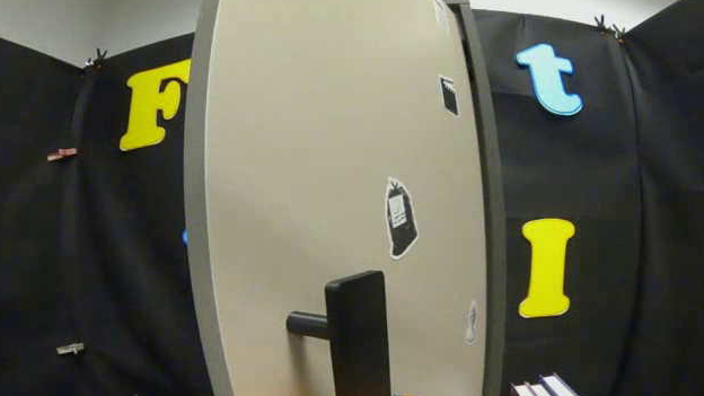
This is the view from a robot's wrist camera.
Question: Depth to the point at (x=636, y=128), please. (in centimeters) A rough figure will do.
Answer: Depth: 85 cm.

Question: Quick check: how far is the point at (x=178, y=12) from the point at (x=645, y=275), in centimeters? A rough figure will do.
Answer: Looks like 179 cm.

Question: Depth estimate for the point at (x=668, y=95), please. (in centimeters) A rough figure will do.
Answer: It's 73 cm away.

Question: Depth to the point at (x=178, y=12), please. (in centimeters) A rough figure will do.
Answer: 107 cm, roughly.

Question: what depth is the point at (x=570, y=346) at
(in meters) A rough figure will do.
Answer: About 0.80 m.

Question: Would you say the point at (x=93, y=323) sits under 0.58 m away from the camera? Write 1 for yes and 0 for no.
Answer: 0

